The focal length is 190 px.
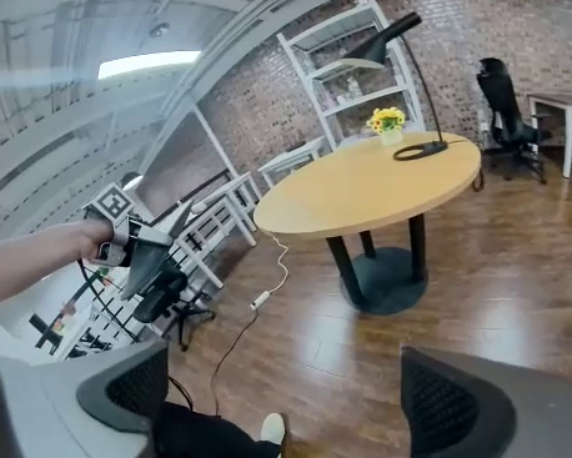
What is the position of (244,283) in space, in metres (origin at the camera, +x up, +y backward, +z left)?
(-0.599, -1.988, 0.466)

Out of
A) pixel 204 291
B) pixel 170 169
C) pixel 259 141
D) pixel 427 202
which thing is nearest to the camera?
pixel 427 202

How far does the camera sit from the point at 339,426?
603mm

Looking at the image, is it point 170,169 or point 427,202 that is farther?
point 170,169

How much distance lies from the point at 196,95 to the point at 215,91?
1.758ft

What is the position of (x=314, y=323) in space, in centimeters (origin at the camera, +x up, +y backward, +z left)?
(-65.6, -119.5, -19.8)

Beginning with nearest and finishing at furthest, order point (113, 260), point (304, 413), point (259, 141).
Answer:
point (113, 260), point (304, 413), point (259, 141)

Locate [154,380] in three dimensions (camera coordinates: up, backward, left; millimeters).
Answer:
(-82, -72, 76)

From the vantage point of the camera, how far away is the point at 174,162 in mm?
4356

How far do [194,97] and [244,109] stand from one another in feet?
4.22

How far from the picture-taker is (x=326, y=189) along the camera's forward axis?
75.9 cm

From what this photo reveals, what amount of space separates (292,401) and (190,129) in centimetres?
476.9

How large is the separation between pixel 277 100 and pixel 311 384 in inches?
137.45

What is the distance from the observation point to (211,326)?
5.434 feet

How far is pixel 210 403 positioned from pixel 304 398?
0.75m

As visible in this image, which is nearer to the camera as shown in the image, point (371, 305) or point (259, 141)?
point (371, 305)

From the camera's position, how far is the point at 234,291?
196.8 cm

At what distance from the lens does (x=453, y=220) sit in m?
1.30

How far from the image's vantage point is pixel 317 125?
8.922 feet

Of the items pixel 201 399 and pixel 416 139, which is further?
pixel 201 399

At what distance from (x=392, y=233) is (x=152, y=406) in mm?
1793

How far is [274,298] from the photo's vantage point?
5.207 ft

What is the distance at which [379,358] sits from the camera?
811 mm
